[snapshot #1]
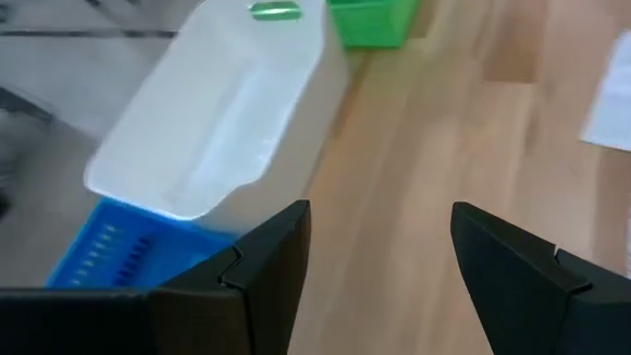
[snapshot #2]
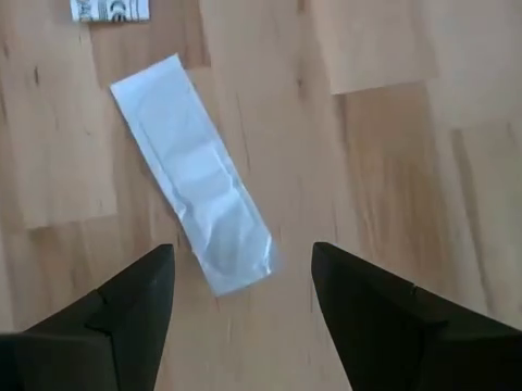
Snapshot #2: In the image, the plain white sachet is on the left.
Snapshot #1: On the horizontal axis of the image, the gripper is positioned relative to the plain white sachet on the left.
